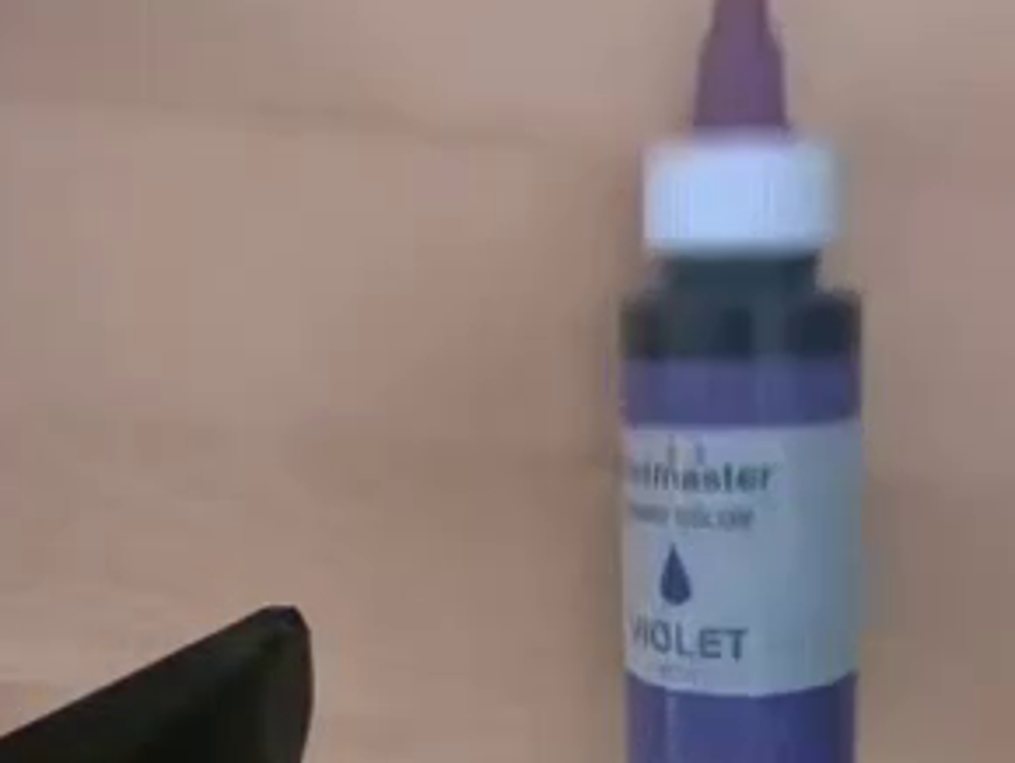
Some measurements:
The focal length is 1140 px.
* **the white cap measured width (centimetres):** 1.5
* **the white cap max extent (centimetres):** 2.6
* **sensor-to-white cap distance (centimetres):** 14.6
